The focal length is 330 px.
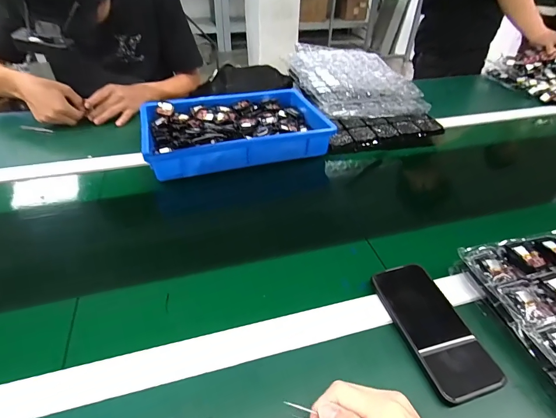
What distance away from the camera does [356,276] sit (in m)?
0.471

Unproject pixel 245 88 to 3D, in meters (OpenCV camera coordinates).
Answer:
(-0.079, -0.295, 0.808)

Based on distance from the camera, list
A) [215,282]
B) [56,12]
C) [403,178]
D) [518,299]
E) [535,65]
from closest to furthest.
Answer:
1. [518,299]
2. [215,282]
3. [56,12]
4. [535,65]
5. [403,178]

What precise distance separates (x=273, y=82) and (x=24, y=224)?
0.968m

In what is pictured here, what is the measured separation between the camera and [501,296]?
395mm

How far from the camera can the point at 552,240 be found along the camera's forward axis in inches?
18.26

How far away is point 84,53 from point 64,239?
0.637 meters

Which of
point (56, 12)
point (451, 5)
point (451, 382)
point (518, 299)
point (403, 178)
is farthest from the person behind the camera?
point (403, 178)

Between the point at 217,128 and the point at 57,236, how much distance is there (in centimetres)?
87.0

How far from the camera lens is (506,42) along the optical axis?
1212mm

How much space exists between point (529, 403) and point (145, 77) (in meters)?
1.092

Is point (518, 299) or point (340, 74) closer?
point (518, 299)

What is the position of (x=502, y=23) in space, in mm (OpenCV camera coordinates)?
(881, -728, 1293)

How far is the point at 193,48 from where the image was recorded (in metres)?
0.957

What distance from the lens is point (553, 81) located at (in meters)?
0.987

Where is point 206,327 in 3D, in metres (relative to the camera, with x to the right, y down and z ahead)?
(-0.101, 0.168, 0.469)

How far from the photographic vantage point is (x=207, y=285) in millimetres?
489

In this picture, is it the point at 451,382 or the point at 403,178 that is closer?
the point at 451,382

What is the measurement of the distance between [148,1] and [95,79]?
0.279 metres

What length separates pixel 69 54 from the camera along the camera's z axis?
906 millimetres

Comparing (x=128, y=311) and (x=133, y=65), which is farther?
(x=133, y=65)

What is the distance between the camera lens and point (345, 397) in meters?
0.275

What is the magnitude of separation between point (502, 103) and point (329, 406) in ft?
4.169
